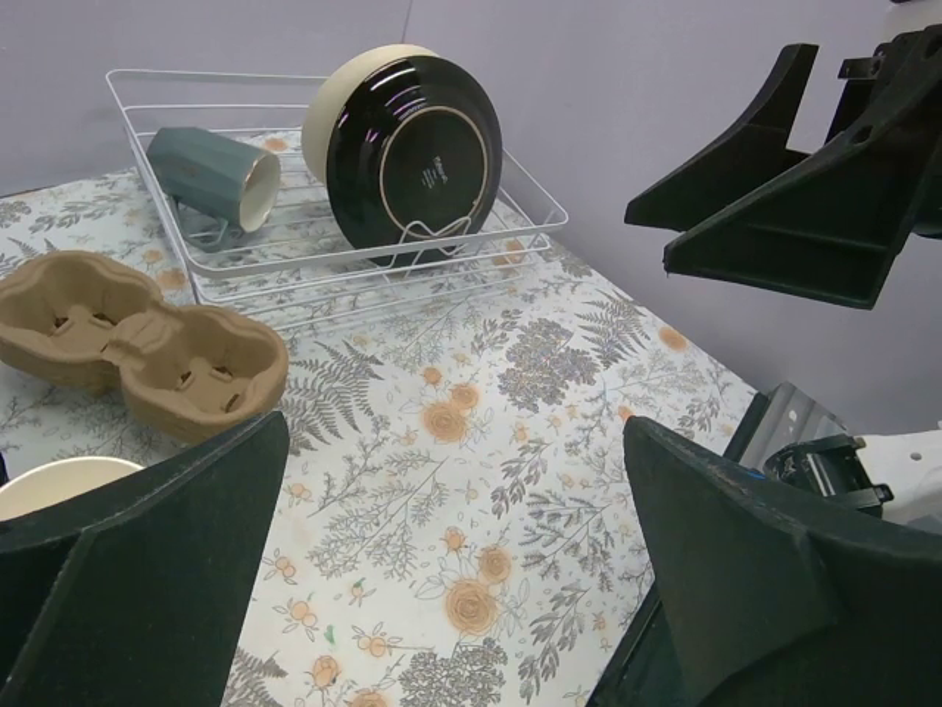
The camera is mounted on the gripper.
Q1. How far away does the cup seen at (227, 177) sit from the point where this was shot, in mm? Number only.
A1. 547

Q2. How wide must the gripper open to fit around the cup seen at (227, 177), in mm? Number only.
A2. 75

